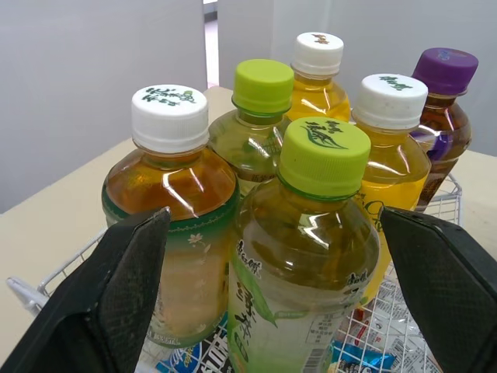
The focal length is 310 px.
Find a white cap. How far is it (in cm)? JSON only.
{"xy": [168, 112], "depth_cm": 11.6}
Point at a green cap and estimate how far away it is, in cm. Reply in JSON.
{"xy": [262, 88], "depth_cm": 15.0}
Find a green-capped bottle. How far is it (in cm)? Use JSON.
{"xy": [304, 256], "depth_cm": 11.3}
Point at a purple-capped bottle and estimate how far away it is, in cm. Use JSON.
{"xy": [446, 69], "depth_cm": 17.8}
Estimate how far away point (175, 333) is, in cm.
17.9
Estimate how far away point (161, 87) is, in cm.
13.2
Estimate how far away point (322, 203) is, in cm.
11.0
